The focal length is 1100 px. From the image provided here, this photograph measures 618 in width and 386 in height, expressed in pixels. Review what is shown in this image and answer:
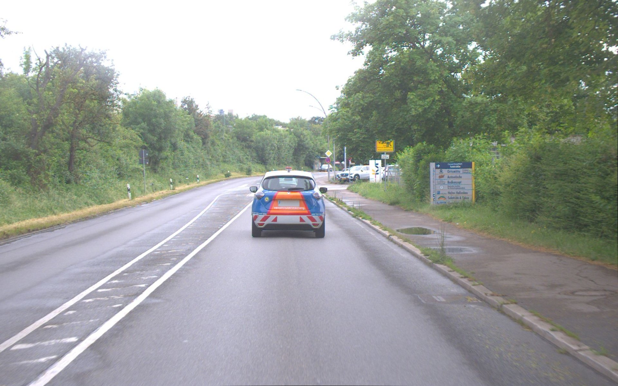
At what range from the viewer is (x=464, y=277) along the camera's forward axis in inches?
610

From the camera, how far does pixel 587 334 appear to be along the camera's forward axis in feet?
32.5

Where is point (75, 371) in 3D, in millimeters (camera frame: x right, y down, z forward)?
(-1728, 1354, 8242)

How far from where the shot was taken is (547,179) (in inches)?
1018

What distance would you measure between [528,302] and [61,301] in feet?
17.7

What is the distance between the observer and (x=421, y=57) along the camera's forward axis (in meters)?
41.8

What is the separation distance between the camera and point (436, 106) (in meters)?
40.8

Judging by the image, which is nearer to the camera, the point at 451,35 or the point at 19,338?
the point at 19,338

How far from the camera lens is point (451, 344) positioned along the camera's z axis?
976 cm

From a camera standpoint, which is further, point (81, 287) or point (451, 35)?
point (451, 35)

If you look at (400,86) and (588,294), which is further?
(400,86)

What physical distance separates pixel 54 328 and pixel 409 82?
1374 inches

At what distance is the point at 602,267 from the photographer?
15.8 metres

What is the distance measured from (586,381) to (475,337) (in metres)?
2.14

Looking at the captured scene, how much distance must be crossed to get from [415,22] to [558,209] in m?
17.9

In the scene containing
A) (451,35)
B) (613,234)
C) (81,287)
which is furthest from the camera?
(451,35)

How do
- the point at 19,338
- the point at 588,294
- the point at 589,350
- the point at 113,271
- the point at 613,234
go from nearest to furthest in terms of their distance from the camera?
the point at 589,350 < the point at 19,338 < the point at 588,294 < the point at 113,271 < the point at 613,234

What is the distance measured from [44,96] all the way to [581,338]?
50320 millimetres

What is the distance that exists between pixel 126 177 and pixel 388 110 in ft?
103

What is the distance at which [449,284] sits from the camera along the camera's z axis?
15.0 meters

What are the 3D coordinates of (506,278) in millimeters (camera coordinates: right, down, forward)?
(2707, 1200, 14969)

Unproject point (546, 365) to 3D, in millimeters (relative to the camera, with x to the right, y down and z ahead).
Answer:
(1917, 1404, 8822)

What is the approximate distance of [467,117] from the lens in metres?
40.9
